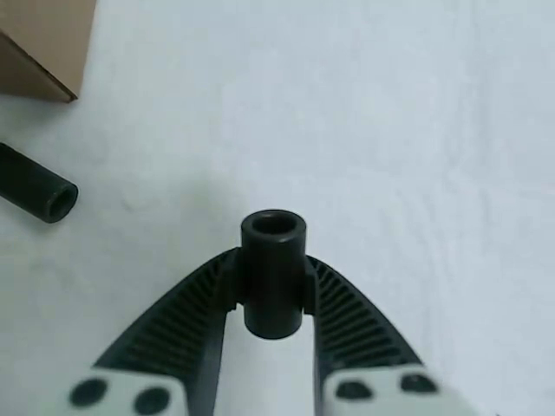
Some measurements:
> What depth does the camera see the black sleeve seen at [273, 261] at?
11.5 centimeters.
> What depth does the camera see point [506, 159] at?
17.0 centimeters.
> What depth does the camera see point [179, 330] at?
9.3 centimeters.
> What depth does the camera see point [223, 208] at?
16.6 centimeters.
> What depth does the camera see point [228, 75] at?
17.3 centimeters.
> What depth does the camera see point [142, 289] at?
16.1 centimeters.
